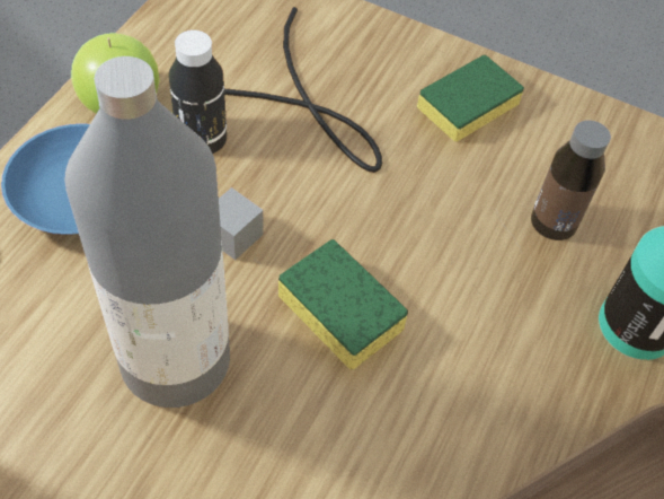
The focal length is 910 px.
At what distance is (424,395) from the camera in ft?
2.371

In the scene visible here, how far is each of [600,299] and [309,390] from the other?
0.268m

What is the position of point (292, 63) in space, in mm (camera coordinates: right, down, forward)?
(-40, -187, 918)

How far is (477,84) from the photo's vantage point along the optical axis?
890 millimetres

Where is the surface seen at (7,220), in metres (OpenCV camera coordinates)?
(-0.283, -0.025, 0.796)

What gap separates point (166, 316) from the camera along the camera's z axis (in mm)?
592

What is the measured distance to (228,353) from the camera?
0.713 m

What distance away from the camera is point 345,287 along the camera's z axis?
74.0 cm

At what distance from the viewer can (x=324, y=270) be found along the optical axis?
0.748 metres

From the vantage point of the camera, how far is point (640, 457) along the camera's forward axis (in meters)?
0.700

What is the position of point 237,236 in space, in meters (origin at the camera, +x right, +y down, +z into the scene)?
(-0.079, -0.011, 0.762)

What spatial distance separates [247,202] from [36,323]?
199mm

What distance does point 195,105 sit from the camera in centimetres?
79.4

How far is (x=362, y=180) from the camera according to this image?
2.771ft
